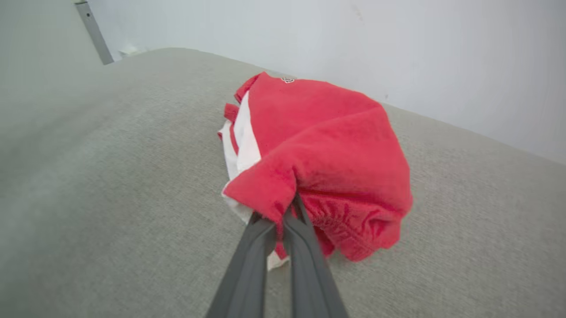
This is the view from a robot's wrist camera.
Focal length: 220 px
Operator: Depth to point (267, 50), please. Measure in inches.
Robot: 26.3 inches
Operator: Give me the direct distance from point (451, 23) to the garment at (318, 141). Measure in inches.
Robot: 20.9 inches
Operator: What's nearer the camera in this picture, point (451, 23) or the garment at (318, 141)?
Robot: the garment at (318, 141)
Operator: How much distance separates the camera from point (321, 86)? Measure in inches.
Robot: 6.6 inches
